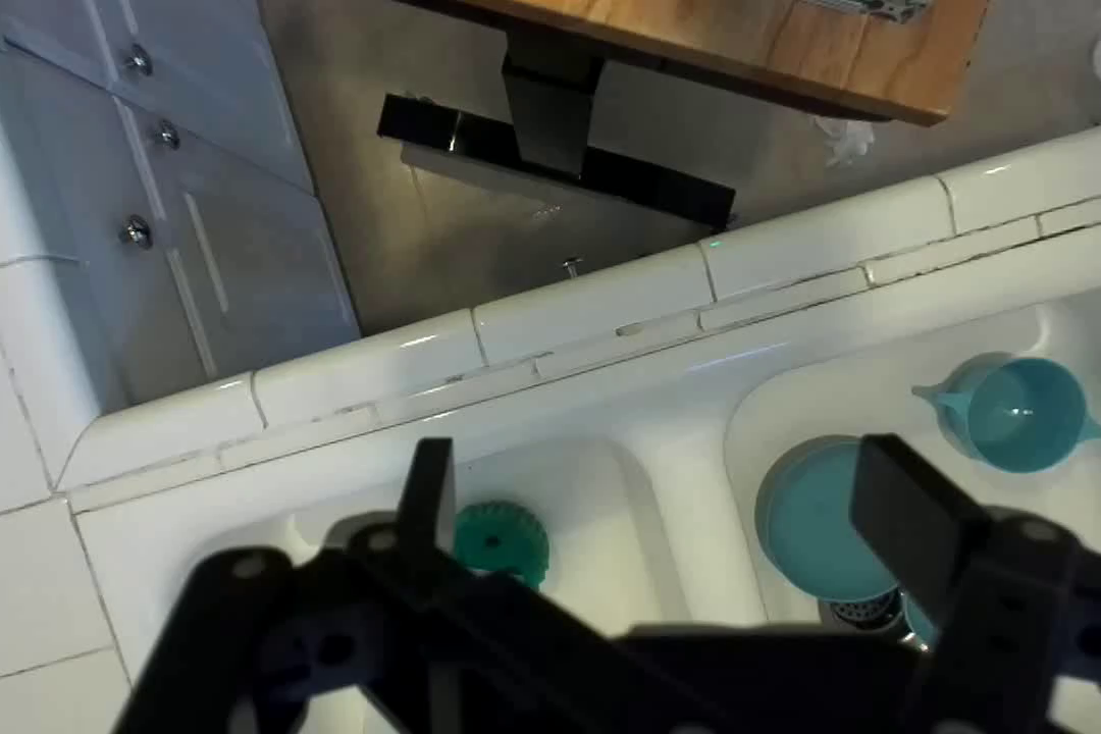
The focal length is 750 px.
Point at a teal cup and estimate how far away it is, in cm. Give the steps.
Pixel: (1027, 415)
Edges: (980, 356), (1039, 471)
Size in pixels = √((1039 - 980)² + (471 - 356)²) = 129 px
Actual size ≈ 10.9 cm
Distance from the camera = focal length · actual size / size in pixels = 750 · 10.9 / 129 = 63.4 cm
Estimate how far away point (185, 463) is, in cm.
51.7
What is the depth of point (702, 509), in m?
0.53
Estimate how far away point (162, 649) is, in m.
0.09
